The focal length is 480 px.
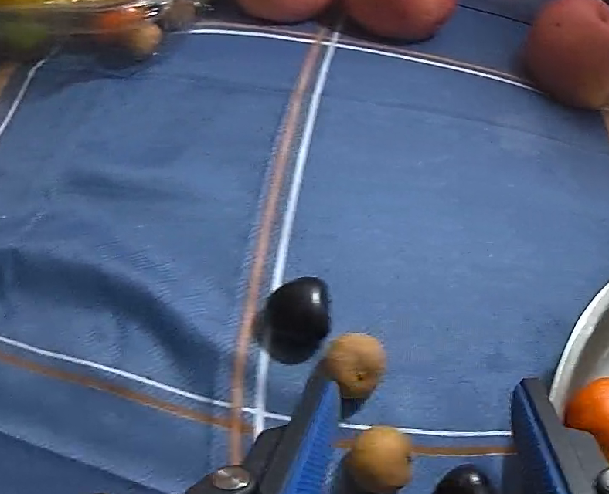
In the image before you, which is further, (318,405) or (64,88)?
(64,88)

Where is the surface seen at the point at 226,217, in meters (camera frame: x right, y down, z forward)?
(-0.038, -0.014, 0.227)

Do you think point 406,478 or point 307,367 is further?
point 307,367

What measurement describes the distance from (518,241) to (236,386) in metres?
0.153

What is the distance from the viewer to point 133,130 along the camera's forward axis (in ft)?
0.822

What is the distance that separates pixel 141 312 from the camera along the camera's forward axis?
0.664 feet

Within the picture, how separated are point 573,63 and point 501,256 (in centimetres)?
14.3

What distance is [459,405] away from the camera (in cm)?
18.7

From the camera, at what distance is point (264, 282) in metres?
0.212

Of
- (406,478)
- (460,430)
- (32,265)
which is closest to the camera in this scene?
(406,478)

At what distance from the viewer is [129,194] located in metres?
0.231

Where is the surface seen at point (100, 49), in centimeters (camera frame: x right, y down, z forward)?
(-14.3, -12.8, 27.9)

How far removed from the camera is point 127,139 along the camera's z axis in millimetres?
248

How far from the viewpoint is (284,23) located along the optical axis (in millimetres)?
298

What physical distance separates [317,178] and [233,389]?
0.110 meters

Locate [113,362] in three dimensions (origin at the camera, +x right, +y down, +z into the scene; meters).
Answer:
(-0.086, 0.048, 0.194)

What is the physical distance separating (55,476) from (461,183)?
24.4 cm

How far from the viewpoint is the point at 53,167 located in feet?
0.784

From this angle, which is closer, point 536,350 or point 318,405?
point 318,405

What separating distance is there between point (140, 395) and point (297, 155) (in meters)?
0.139

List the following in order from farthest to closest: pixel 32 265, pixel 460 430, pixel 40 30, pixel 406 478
pixel 40 30 → pixel 32 265 → pixel 460 430 → pixel 406 478

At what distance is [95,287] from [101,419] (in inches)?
2.33

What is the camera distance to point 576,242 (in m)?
0.221
